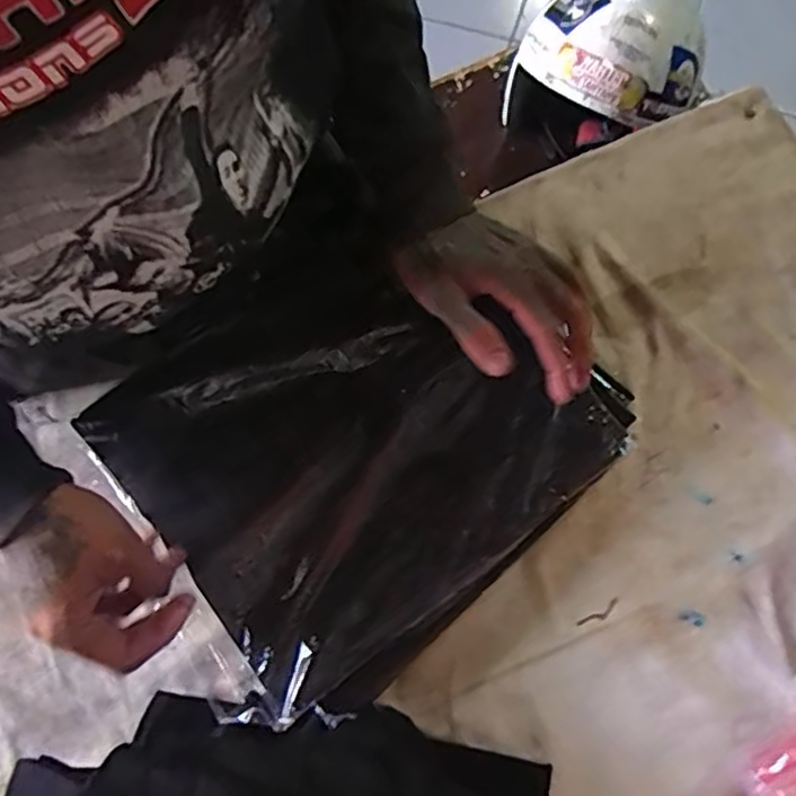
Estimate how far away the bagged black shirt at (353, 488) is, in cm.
49.3
